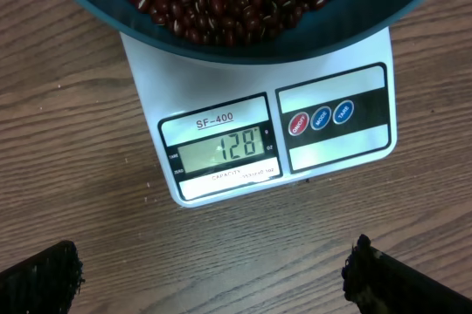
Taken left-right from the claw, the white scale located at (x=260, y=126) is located 26 mm right.
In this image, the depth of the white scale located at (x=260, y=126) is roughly 176 mm.
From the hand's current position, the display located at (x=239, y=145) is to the right.
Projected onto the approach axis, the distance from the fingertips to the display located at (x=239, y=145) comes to 94 mm.
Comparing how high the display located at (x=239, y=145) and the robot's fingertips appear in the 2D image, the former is higher.
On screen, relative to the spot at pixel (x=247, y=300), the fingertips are higher.
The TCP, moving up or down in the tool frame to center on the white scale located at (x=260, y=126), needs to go 12 mm up.
